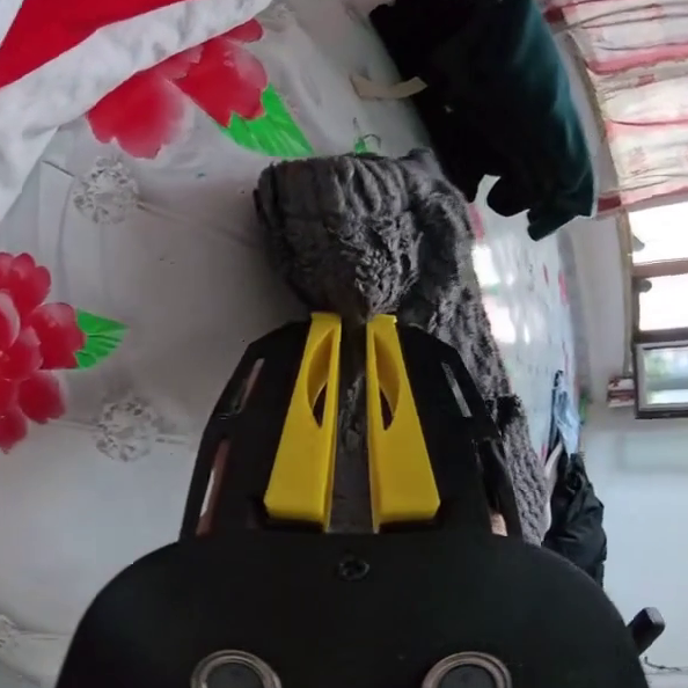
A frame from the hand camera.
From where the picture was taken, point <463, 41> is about 29.3 centimetres away.
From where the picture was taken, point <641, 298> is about 190.8 centimetres away.
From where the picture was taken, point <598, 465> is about 211.1 centimetres away.
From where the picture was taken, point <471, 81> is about 32.4 centimetres away.
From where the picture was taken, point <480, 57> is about 29.6 centimetres away.
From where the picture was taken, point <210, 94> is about 19.4 centimetres away.
